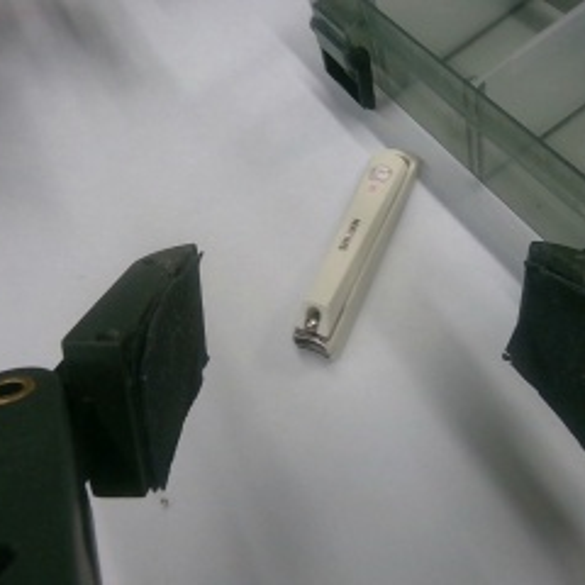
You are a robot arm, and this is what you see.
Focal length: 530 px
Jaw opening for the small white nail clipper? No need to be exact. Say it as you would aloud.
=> fifteen millimetres
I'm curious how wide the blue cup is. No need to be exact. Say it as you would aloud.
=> not in view
